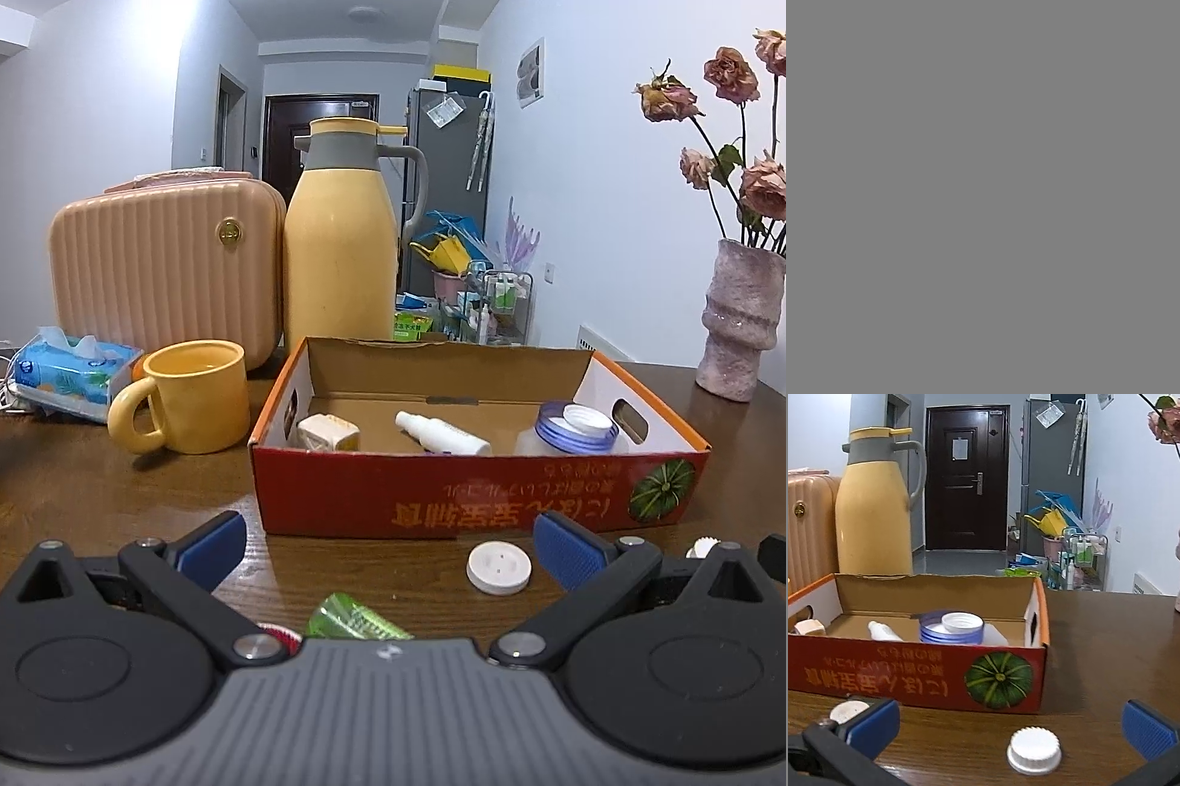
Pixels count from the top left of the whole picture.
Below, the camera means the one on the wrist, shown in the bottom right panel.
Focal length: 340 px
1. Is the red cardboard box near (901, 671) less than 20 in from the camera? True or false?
True
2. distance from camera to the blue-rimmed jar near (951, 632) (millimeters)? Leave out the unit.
330
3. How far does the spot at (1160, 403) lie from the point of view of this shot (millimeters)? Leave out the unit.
403
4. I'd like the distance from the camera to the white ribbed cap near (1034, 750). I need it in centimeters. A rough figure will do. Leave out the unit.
23
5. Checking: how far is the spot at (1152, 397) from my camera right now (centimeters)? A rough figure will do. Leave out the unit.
121
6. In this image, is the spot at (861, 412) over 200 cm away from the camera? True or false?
True
